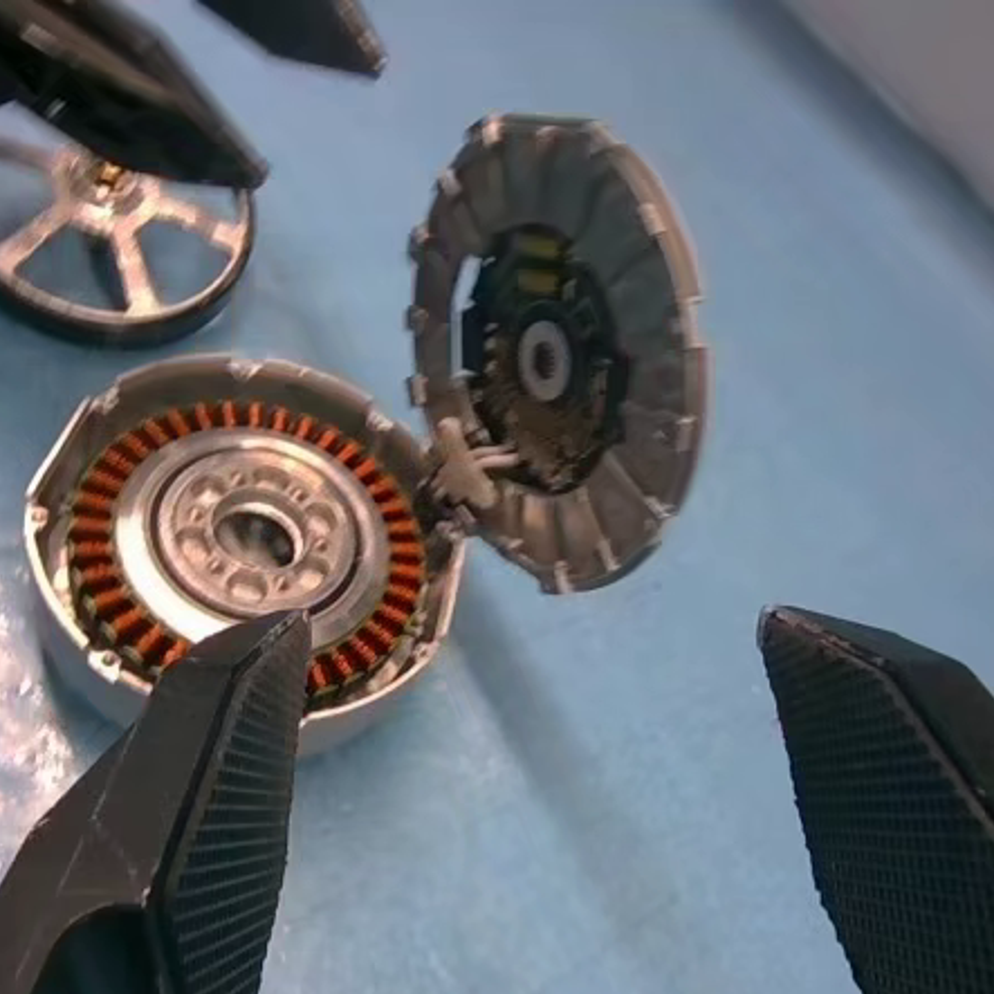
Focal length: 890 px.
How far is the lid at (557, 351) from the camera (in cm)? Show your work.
Actual size ≈ 9.1 cm
Edges: (557, 120), (557, 591)
Size in pixels = 591 - 120 = 471 px
Distance = focal length · actual size / size in pixels = 890 · 9.1 / 471 = 17.2 cm
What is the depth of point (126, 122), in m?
0.210
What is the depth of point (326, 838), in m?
0.198
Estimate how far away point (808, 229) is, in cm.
42.4
